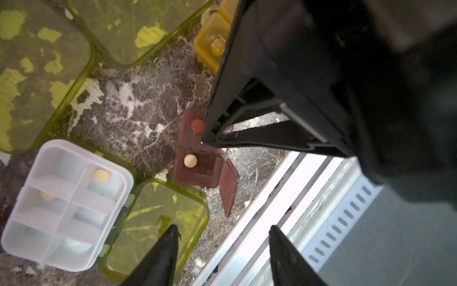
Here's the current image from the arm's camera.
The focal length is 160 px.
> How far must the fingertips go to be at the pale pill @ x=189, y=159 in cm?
5.6 cm away.
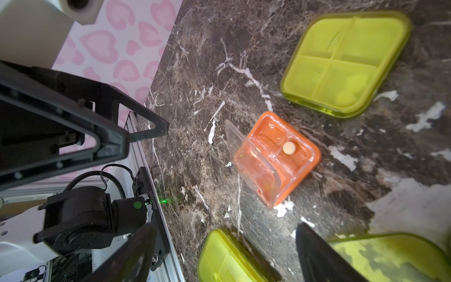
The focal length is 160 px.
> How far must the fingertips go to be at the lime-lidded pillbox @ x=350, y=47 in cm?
14.9 cm away.
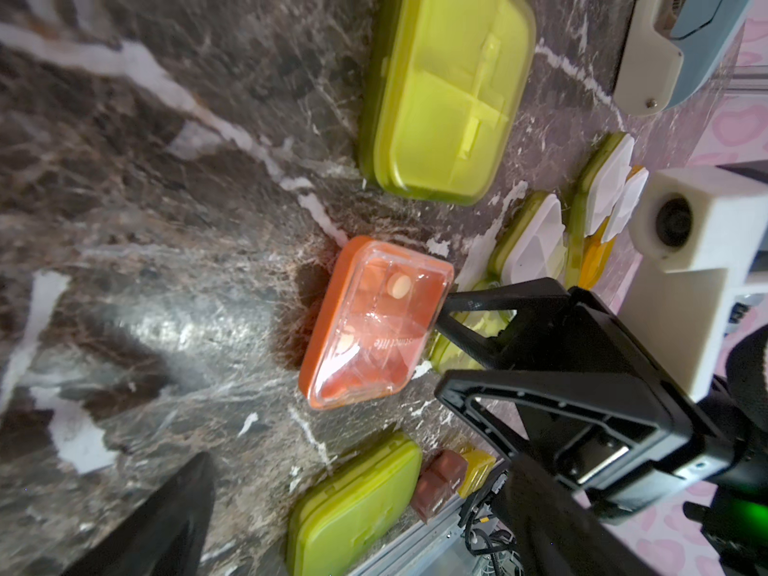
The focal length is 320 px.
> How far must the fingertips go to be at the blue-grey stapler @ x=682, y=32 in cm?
31.1 cm away.
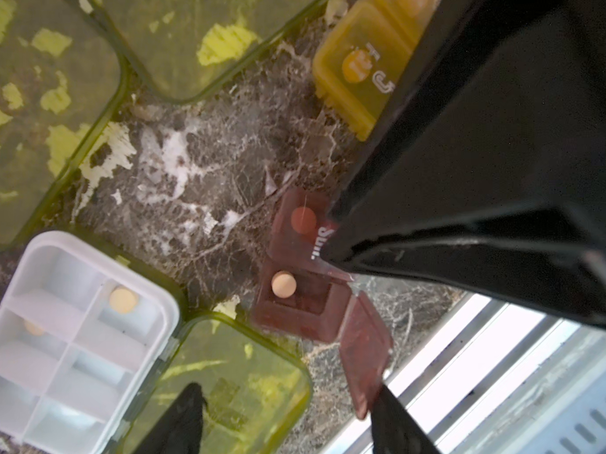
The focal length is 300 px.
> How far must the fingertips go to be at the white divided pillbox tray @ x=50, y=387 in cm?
10.4 cm away.
